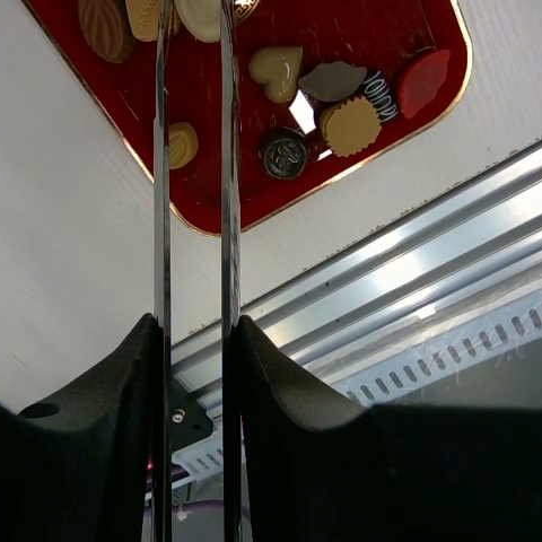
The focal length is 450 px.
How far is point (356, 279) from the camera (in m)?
0.290
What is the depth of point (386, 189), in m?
0.259
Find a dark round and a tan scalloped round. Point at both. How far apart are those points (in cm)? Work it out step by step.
Dark round: pixel (281, 153), depth ≈ 23.8 cm
Tan scalloped round: pixel (349, 124), depth ≈ 22.4 cm
Gap across the image ≈ 3.4 cm
Depth gap = 23.8 − 22.4 = 1.4 cm
Distance = √(gap across the image² + depth gap²) = √(3.4² + 1.4²) = 3.7 cm
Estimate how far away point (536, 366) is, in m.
0.310
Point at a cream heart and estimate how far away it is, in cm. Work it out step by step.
Position in the image: (277, 70)
Edges: (250, 75), (298, 75)
Apparent span = 298 − 250 = 48 px
Actual span ≈ 2.4 cm
Distance = focal length × actual span ÷ apparent span = 450 × 2.4 ÷ 48 = 22.5 cm
